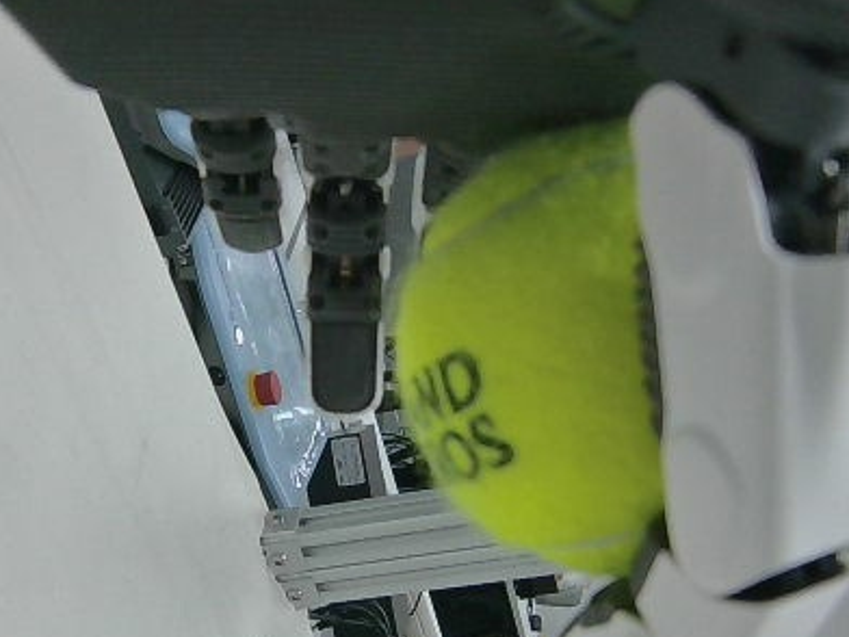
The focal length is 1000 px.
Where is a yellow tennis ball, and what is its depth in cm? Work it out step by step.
Position in the image: (516, 332)
Edges: (506, 153), (541, 555)
Apparent size = sqrt((541 - 506)^2 + (555 - 153)^2) = 404 px
Physical size: about 4.4 cm
Distance = focal length * physical size / apparent size = 1000 * 4.4 / 404 = 10.9 cm
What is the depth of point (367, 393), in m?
0.220
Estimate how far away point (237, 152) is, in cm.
17.3
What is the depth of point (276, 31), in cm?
8.4
